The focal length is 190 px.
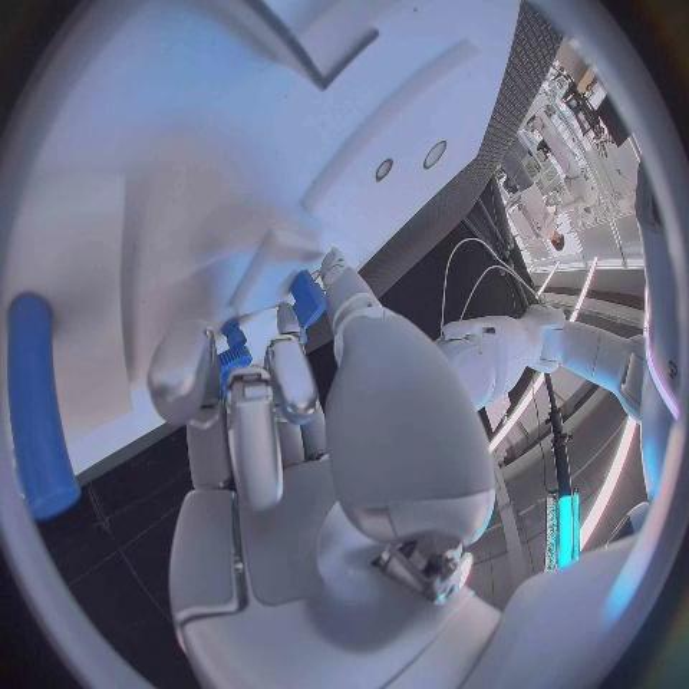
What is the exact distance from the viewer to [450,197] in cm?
23.4

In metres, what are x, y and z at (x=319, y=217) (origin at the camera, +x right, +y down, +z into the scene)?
(-0.010, -0.054, 0.095)

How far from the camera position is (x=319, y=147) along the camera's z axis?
2.53 inches

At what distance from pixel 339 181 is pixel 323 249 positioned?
5.1 centimetres

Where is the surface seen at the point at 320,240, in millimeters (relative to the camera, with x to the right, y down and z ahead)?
(-12, -55, 121)

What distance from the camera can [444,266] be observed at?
0.601 meters

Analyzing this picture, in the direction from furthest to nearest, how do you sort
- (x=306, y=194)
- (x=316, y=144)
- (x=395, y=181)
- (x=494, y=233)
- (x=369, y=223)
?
(x=494, y=233), (x=369, y=223), (x=395, y=181), (x=306, y=194), (x=316, y=144)

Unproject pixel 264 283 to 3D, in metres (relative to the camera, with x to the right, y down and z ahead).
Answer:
(-0.045, -0.029, 0.110)

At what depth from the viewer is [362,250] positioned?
0.180 meters

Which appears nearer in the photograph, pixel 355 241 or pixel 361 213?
pixel 361 213

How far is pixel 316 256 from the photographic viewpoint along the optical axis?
0.421 ft

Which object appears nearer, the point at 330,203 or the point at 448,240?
the point at 330,203

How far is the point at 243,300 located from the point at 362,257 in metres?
0.138

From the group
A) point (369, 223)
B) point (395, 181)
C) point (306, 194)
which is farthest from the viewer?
point (369, 223)

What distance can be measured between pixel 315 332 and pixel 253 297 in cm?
26.0

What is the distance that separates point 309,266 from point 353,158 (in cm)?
7.0

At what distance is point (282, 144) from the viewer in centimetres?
5.4

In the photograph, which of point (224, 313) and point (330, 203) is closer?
point (330, 203)

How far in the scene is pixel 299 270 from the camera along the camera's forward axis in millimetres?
127

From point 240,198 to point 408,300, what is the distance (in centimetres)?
64.4

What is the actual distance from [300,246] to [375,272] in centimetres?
23.3

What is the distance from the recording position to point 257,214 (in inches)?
2.91

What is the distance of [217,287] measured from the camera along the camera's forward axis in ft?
0.295
